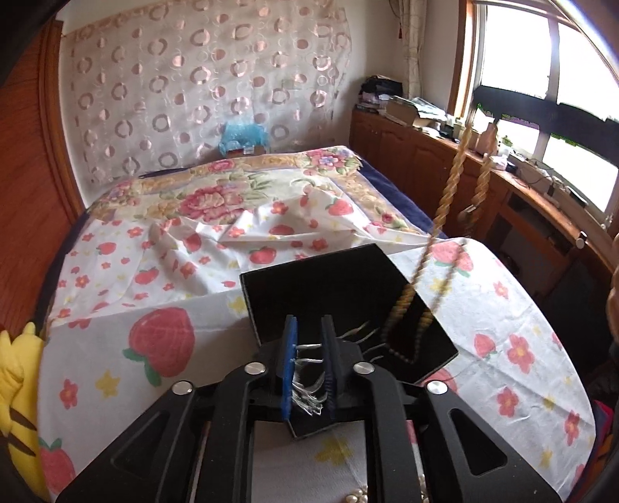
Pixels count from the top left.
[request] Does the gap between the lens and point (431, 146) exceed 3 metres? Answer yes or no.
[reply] No.
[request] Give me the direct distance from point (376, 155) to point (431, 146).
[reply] ~0.58 metres.
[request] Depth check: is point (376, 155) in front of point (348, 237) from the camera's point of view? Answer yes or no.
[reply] No.
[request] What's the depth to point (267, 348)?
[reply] ~0.09 metres.
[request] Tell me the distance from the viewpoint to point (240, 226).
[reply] ~0.73 metres.
